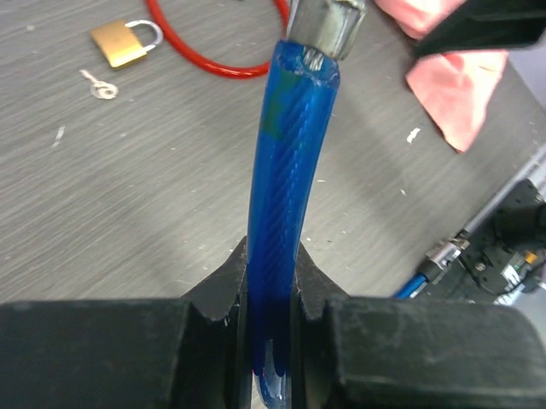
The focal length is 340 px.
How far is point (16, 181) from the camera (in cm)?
32.2
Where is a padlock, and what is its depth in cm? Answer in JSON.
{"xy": [114, 37], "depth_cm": 35.9}
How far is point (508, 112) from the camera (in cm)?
55.9
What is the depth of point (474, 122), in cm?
50.9
